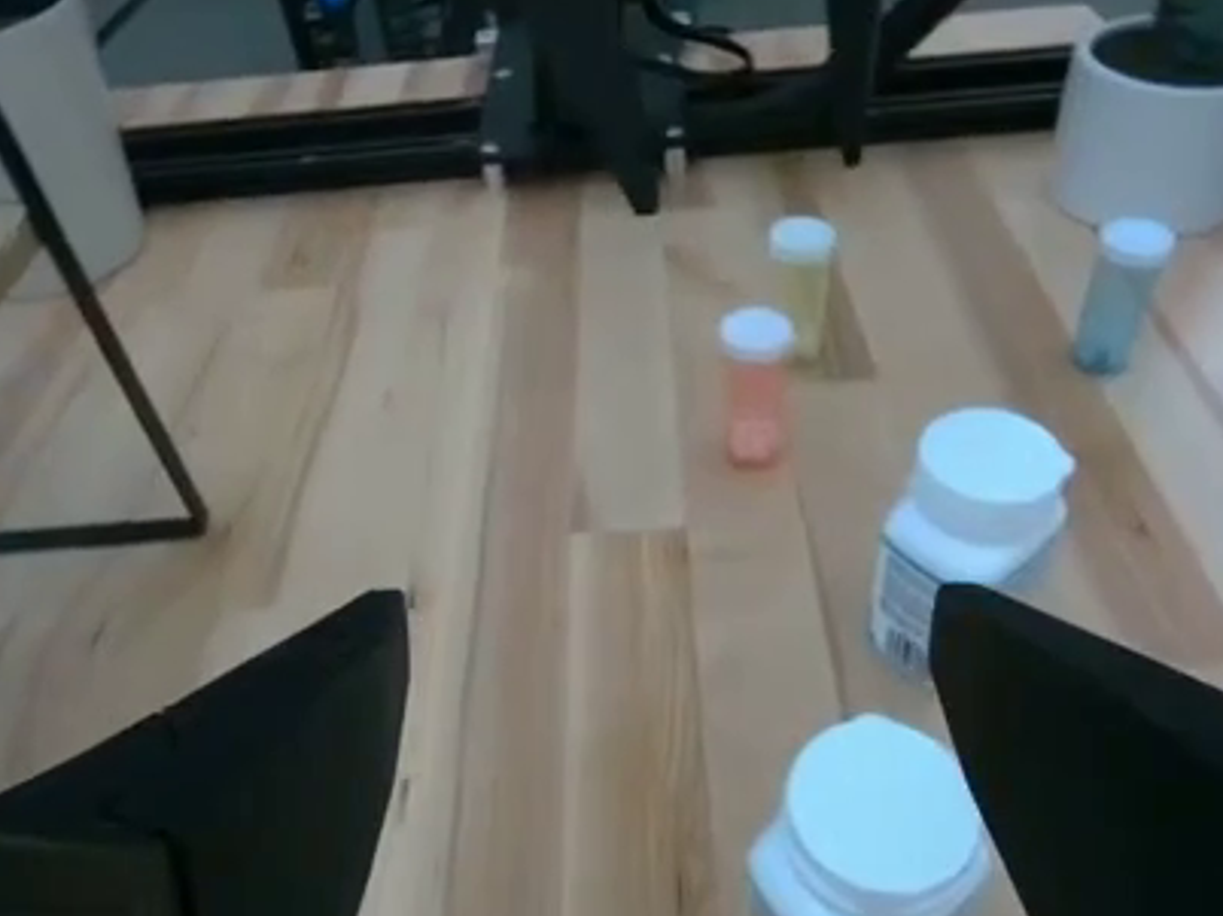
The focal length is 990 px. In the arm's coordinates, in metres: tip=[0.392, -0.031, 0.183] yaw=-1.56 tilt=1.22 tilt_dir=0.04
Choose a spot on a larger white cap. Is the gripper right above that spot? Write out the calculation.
Larger white cap: at (883, 817)
Where the gripper would land: below the picture
Error right in the picture ≈ 0.043 m
Error up in the picture ≈ 0.037 m
Picture right, in the arm's axes = (cos(yaw), sin(yaw)) = (cos(-1.56), sin(-1.56)) = (0.011, -1.000)
Picture up, in the arm's axes = (-sin(yaw), cos(yaw)) = (1.000, 0.011)
Move = error right × picture right + error up × picture up = 0.043 × (0.011, -1.000) + 0.037 × (1.000, 0.011) = (0.037, -0.043) m
Goal = tip + move = (0.392, -0.031) + (0.037, -0.043) = (0.429, -0.074) m
Length of the move = √(0.037² + (-0.043)²) = 0.057 m
Lined up (within 0.02 m)? 0.057 ≥ 0.02, so no
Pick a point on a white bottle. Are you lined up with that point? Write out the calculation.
White bottle: at (978, 515)
Where the gripper would land: below the picture
Error right in the picture ≈ 0.090 m
Error up in the picture ≈ 0.124 m
Picture right, in the arm's axes = (cos(yaw), sin(yaw)) = (cos(-1.56), sin(-1.56)) = (0.011, -1.000)
Picture up, in the arm's axes = (-sin(yaw), cos(yaw)) = (1.000, 0.011)
Move = error right × picture right + error up × picture up = 0.090 × (0.011, -1.000) + 0.124 × (1.000, 0.011) = (0.125, -0.089) m
Goal = tip + move = (0.392, -0.031) + (0.125, -0.089) = (0.517, -0.120) m
Length of the move = √(0.125² + (-0.089)²) = 0.153 m
Lined up (within 0.02 m)? 0.153 ≥ 0.02, so no
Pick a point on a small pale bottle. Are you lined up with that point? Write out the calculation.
Small pale bottle: at (756, 330)
Where the gripper would land: below the picture
Error right in the picture ≈ 0.046 m
Error up in the picture ≈ 0.238 m
Picture right, in the arm's axes = (cos(yaw), sin(yaw)) = (cos(-1.56), sin(-1.56)) = (0.011, -1.000)
Picture up, in the arm's axes = (-sin(yaw), cos(yaw)) = (1.000, 0.011)
Move = error right × picture right + error up × picture up = 0.046 × (0.011, -1.000) + 0.238 × (1.000, 0.011) = (0.239, -0.043) m
Goal = tip + move = (0.392, -0.031) + (0.239, -0.043) = (0.631, -0.074) m
Length of the move = √(0.239² + (-0.043)²) = 0.243 m
Lined up (within 0.02 m)? 0.243 ≥ 0.02, so no
